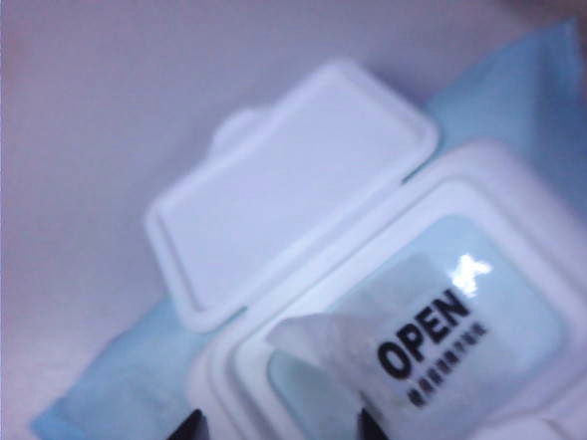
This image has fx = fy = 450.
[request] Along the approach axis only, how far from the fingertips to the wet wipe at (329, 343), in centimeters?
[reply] 3.5
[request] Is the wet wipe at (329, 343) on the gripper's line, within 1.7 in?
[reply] yep
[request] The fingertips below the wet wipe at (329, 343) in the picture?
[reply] yep
